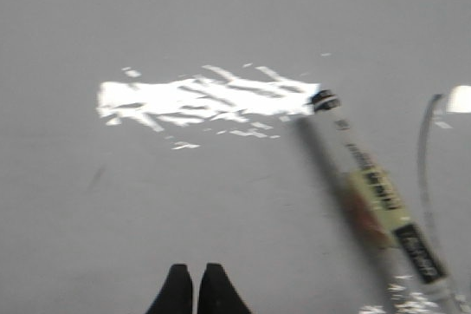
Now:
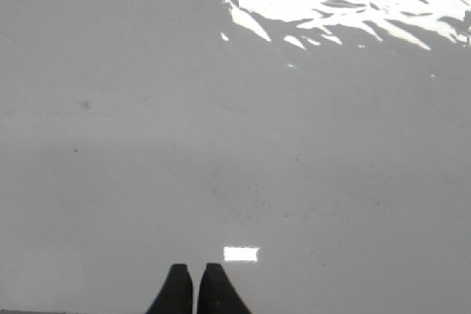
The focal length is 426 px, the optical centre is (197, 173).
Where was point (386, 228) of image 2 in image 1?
out of view
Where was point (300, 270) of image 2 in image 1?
out of view
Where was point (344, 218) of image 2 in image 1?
out of view
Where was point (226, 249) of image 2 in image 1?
out of view
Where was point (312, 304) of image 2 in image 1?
out of view
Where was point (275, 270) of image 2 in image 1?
out of view
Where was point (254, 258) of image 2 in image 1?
out of view
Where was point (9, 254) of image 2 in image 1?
out of view
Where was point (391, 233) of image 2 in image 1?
out of view
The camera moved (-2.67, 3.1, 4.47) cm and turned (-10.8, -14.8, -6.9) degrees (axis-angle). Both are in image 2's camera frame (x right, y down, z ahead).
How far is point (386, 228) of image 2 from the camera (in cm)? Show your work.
Match in image 1: out of view, so can't triangulate
Depth by eye ≈ 16.5 cm
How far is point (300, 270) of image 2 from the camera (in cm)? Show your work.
Match in image 1: out of view, so can't triangulate
Depth by eye ≈ 16.7 cm
